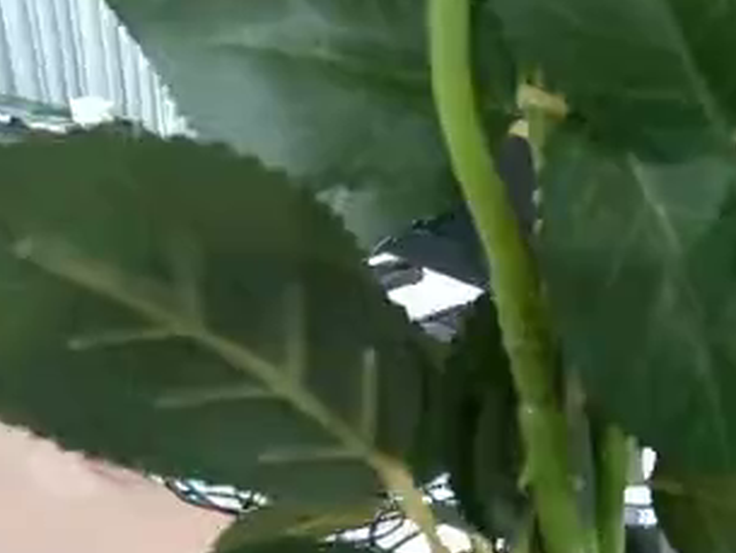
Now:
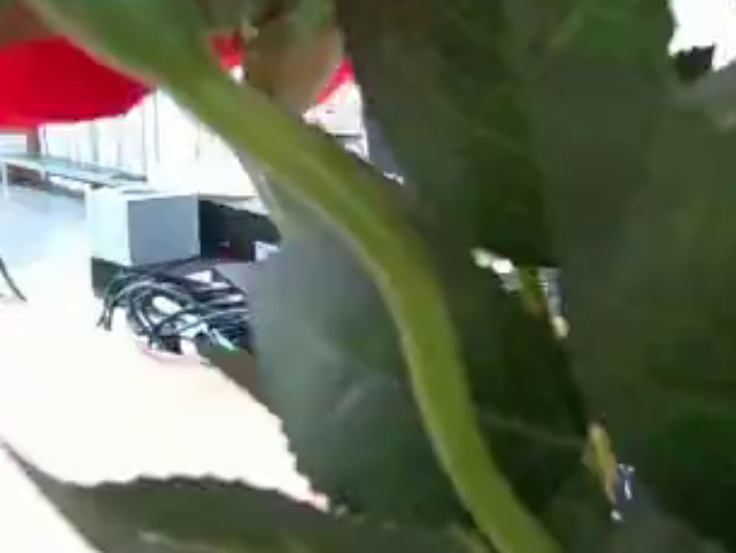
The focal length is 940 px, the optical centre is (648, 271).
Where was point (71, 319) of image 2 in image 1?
hidden
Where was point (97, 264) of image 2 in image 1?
hidden
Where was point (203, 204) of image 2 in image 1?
hidden
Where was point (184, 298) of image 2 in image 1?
hidden
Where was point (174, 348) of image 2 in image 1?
hidden
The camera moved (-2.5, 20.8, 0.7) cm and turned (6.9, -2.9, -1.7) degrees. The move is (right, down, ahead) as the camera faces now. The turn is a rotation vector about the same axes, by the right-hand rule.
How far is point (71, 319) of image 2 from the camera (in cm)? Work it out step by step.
Same point in image 1: hidden, so can't triangulate
Depth by eye ≈ 102.3 cm
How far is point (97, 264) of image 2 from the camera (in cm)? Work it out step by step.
Same point in image 1: hidden, so can't triangulate
Depth by eye ≈ 113.2 cm
